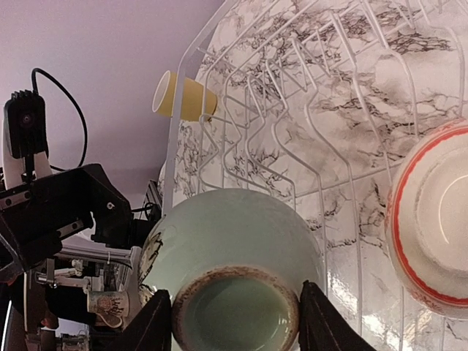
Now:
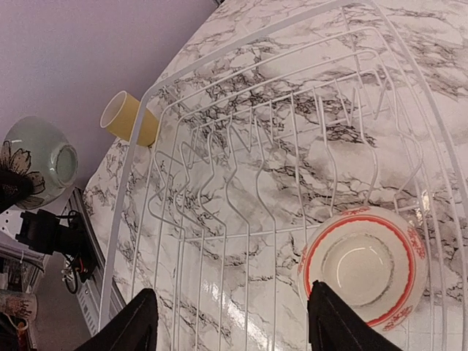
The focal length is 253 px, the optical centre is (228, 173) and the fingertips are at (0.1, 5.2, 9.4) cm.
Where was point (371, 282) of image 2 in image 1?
out of view
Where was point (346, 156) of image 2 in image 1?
[421, 69]
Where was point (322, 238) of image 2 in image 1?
[411, 171]
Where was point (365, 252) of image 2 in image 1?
out of view
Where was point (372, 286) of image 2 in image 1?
out of view
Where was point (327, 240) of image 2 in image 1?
[417, 171]
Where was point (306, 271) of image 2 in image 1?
[395, 224]
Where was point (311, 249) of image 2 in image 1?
[397, 191]
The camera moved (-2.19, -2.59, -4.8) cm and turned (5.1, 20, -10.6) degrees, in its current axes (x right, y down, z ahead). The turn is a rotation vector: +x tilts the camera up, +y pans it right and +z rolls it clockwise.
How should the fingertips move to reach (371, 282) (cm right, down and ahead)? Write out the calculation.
Match in image 1: out of view, so can't triangulate
Depth by eye ≈ 12.6 cm
Right of the camera ≈ 8.7 cm
Down from the camera ≈ 6.6 cm
Offset = (right, down, depth) - fingertips = (8.7, 6.6, 12.6) - (0.1, 5.2, 9.4) = (8.6, 1.4, 3.2) cm
Would closing now pinch that exact spot? no
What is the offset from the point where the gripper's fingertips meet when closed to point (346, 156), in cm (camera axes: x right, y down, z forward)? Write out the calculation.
Match in image 1: (421, 69)
Lens distortion: too large to triangulate
Depth by eye ≈ 25.4 cm
Right of the camera ≈ 12.9 cm
Down from the camera ≈ -1.8 cm
Offset = (right, down, depth) - fingertips = (12.9, -1.8, 25.4) - (0.1, 5.2, 9.4) = (12.8, -7.0, 16.0) cm
Would closing now pinch that exact spot? no
